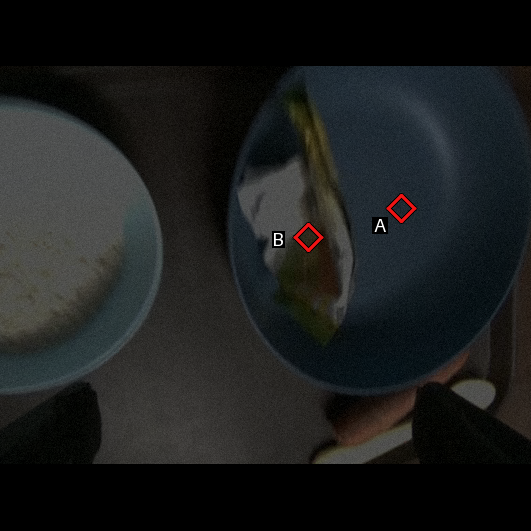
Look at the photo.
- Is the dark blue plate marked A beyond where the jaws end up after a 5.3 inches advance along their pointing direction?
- yep
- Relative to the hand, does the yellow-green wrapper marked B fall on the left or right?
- right
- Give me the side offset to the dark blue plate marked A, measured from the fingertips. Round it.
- right 4 inches
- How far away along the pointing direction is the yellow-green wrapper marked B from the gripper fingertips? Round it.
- about 6 inches
